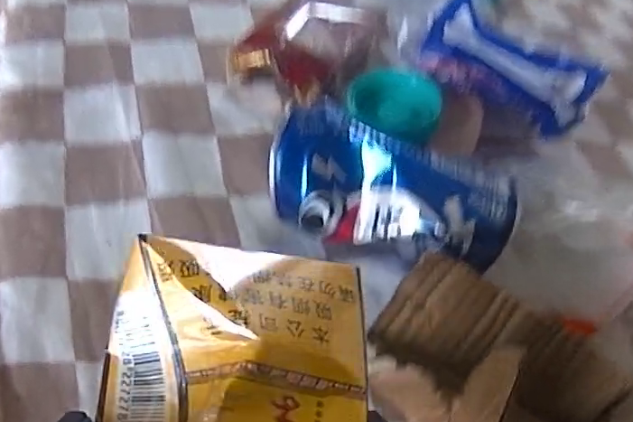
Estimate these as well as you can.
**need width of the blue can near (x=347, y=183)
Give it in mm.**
42 mm

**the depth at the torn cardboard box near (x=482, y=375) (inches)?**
9.0 in

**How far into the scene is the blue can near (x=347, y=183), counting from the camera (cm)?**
25.8 cm

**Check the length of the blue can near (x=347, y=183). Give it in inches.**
4.0 in

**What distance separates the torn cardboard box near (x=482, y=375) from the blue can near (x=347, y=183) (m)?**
0.090 m

